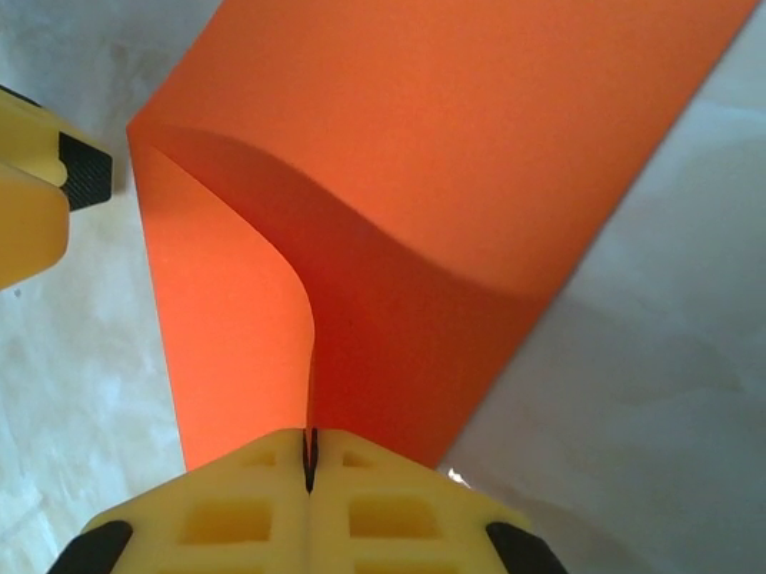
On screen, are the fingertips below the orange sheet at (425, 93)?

yes

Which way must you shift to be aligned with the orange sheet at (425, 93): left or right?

right

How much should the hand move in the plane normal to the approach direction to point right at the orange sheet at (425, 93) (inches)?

right 0.8 in, up 2.1 in

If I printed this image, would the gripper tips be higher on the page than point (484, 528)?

yes

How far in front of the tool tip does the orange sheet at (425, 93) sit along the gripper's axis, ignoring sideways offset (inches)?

approximately 1.4 in

